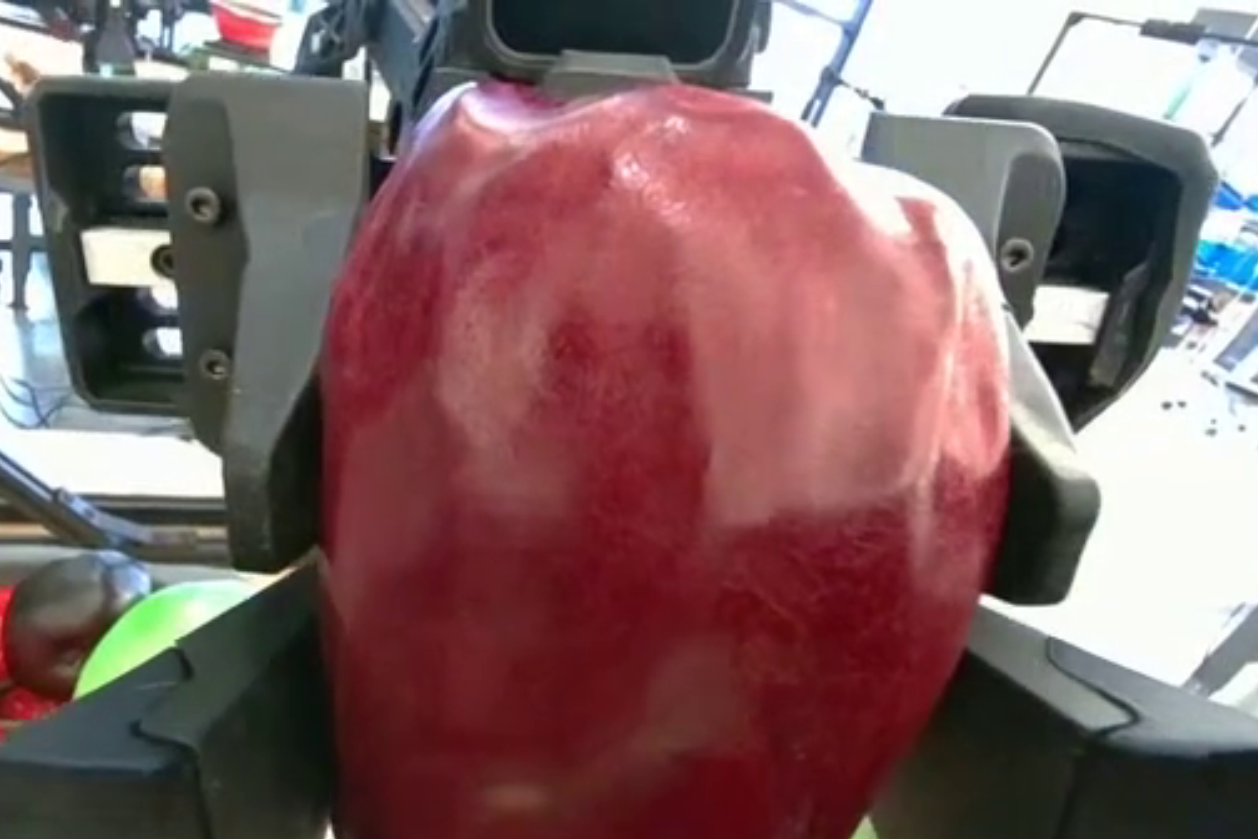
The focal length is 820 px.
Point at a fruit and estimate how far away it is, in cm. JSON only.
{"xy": [665, 358], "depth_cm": 6.0}
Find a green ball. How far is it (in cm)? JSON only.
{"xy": [183, 608], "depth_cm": 26.0}
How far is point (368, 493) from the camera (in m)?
0.066
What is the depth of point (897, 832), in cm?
8.4
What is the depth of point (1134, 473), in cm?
415.8
